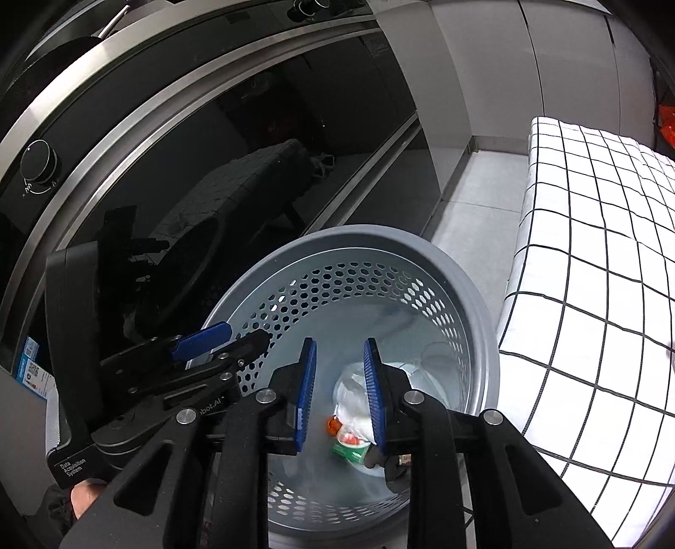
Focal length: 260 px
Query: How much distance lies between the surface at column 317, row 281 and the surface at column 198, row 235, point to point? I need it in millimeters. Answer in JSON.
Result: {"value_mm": 157}
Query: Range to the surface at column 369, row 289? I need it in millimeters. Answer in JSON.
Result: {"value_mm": 278}
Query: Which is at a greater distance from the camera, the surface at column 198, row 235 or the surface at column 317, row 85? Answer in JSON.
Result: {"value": "surface at column 317, row 85"}
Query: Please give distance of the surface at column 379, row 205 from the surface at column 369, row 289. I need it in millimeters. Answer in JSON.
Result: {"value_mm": 301}
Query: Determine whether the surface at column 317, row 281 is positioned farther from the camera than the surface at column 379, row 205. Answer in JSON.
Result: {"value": false}
